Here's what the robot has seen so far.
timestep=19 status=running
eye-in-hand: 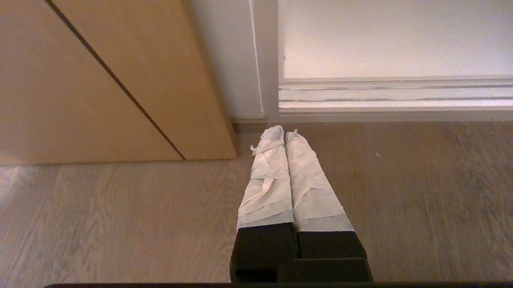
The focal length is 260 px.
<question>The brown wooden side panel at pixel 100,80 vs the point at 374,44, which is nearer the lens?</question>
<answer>The brown wooden side panel at pixel 100,80.</answer>
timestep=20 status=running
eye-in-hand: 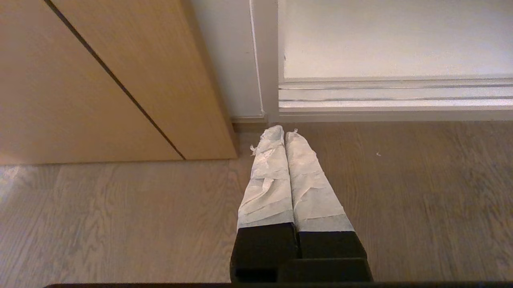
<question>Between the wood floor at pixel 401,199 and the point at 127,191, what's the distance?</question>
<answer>78.1 centimetres.</answer>
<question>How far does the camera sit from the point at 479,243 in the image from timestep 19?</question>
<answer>63.7 centimetres.</answer>
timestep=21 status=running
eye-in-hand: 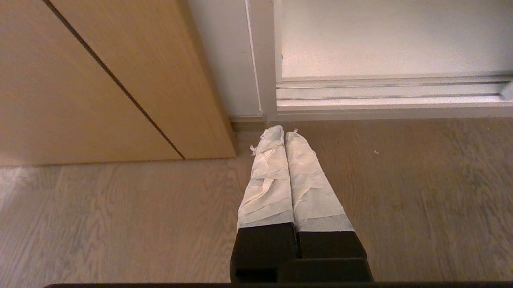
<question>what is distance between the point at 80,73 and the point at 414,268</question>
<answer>82.3 centimetres.</answer>
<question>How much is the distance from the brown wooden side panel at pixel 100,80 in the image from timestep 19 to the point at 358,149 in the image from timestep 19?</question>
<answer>66.9 centimetres.</answer>
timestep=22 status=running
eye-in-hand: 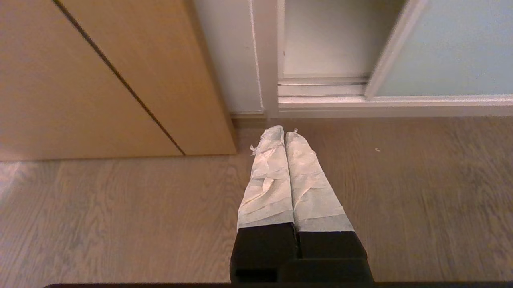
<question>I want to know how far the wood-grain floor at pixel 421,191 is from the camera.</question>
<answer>70.0 centimetres.</answer>
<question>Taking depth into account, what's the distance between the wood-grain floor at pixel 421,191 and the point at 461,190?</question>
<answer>10.6 centimetres.</answer>
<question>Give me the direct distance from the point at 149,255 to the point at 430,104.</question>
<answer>89.4 centimetres.</answer>
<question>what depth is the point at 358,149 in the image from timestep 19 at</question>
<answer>77.2 centimetres.</answer>
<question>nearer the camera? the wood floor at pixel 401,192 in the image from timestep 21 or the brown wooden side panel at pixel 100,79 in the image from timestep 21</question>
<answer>The brown wooden side panel.</answer>
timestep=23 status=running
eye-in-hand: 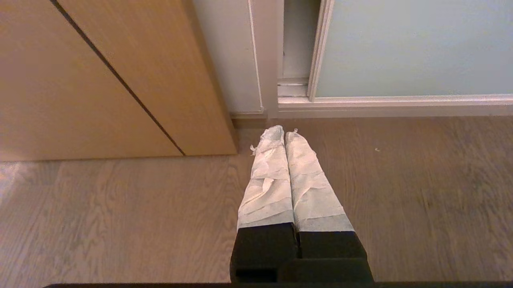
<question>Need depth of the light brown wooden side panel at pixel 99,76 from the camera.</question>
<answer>45.8 centimetres.</answer>
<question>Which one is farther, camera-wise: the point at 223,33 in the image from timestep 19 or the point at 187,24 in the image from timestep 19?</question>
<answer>The point at 223,33 in the image from timestep 19.</answer>
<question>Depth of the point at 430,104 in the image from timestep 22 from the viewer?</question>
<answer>75.2 centimetres.</answer>
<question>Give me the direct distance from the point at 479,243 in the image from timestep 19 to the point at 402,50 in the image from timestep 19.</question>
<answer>58.1 centimetres.</answer>
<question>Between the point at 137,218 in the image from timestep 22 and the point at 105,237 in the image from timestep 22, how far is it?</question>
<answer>10.0 centimetres.</answer>
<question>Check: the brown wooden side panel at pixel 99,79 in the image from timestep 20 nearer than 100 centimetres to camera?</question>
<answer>Yes.</answer>
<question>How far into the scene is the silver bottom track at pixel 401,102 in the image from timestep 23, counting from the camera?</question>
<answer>75.5 centimetres.</answer>
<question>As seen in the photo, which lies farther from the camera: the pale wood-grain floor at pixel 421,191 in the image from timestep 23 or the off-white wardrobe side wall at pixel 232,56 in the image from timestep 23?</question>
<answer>The pale wood-grain floor.</answer>
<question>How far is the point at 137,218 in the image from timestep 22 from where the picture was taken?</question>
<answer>73.7 centimetres.</answer>
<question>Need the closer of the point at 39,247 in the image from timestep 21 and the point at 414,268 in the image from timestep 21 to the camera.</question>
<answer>The point at 414,268 in the image from timestep 21.</answer>
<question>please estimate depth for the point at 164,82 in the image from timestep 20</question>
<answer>45.8 centimetres.</answer>
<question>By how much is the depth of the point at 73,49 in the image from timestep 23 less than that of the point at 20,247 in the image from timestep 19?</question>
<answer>32.4 centimetres.</answer>
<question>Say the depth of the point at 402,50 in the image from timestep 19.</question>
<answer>81.6 centimetres.</answer>
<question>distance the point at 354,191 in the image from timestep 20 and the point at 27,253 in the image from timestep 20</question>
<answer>92.3 centimetres.</answer>
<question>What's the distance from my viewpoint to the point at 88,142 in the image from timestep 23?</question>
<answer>69.5 centimetres.</answer>
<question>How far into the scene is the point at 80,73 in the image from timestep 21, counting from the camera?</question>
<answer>44.2 centimetres.</answer>
